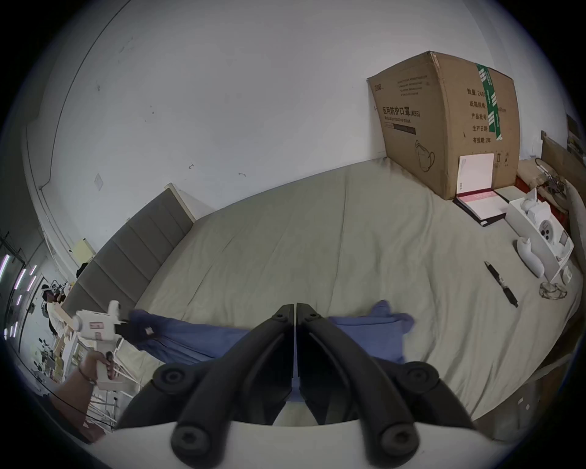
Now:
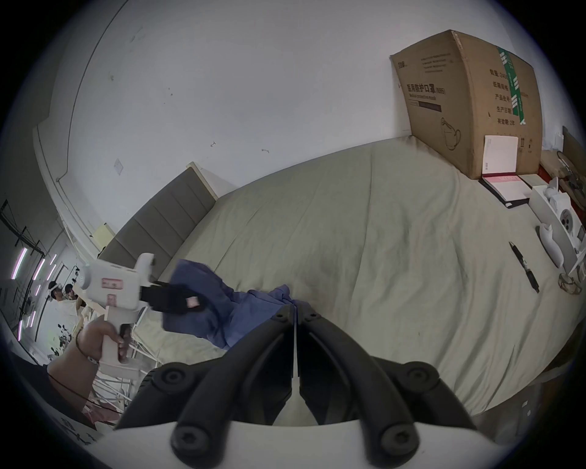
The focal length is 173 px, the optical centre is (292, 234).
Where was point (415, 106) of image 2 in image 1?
[390, 128]
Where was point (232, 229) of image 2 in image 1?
[208, 255]
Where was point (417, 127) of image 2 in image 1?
[391, 148]
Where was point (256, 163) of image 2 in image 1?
[233, 186]
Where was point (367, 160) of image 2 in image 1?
[342, 185]
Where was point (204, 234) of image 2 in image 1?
[181, 259]
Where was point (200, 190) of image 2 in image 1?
[177, 212]
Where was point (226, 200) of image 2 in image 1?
[203, 224]
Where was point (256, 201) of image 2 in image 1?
[232, 226]
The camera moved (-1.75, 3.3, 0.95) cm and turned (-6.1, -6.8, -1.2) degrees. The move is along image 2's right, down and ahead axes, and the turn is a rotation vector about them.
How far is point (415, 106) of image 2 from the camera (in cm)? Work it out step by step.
Same point in image 1: (390, 128)
Lens distortion: too large to triangulate
Estimated depth: about 56.3 cm
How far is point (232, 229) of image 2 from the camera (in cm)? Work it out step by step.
Same point in image 1: (208, 255)
Lens distortion: too large to triangulate
Estimated depth: about 76.0 cm
